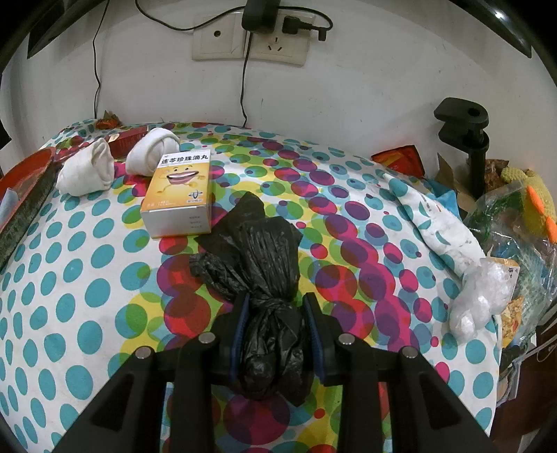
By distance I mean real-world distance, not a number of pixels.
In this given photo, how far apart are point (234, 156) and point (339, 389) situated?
256 millimetres

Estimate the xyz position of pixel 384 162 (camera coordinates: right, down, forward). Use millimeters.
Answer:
(174, -124, 291)

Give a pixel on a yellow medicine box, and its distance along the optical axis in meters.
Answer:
(179, 195), 0.144 meters

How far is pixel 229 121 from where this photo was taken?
0.306 meters

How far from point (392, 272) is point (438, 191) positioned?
0.203 meters

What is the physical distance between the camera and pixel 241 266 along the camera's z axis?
12.3 centimetres

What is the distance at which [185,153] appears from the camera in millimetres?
185

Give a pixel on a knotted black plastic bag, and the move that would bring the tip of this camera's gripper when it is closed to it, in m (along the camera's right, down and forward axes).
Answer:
(261, 258), offset (-0.008, -0.027, -0.015)

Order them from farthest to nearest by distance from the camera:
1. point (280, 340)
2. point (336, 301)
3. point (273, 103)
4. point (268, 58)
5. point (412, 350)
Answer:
point (273, 103), point (268, 58), point (336, 301), point (280, 340), point (412, 350)

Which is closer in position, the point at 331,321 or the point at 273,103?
the point at 331,321

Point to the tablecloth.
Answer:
(87, 279)

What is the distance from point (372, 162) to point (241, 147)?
7.83 inches

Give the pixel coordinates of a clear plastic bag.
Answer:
[480,296]

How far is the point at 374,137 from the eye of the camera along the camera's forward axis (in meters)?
0.274

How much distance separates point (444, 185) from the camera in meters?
0.257

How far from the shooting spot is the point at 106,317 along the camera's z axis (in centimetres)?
10.5

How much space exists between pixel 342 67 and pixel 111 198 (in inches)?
12.88

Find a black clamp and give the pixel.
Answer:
(467, 139)

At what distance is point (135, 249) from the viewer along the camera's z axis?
14.4cm

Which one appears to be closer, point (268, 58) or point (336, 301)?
point (336, 301)

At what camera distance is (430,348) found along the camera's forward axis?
0.116m

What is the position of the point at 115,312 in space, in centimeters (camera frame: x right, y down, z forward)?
(-10.8, 4.9, 11.0)
